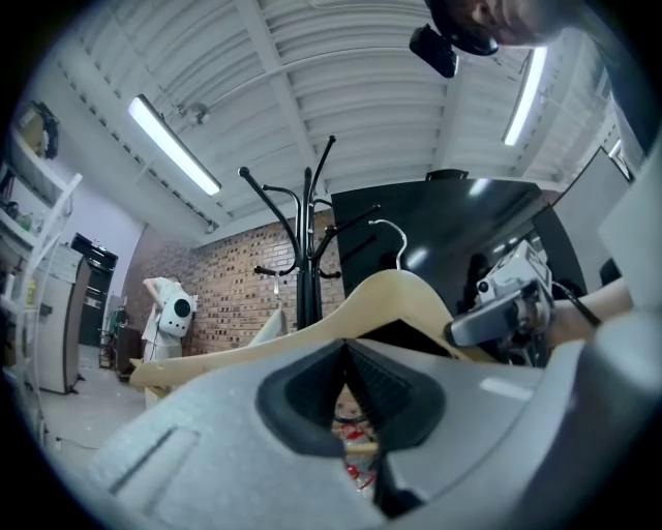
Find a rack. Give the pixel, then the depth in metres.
(306, 259), 0.33 meters
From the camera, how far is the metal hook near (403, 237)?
around 0.43 meters
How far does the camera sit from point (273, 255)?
around 1.51 meters
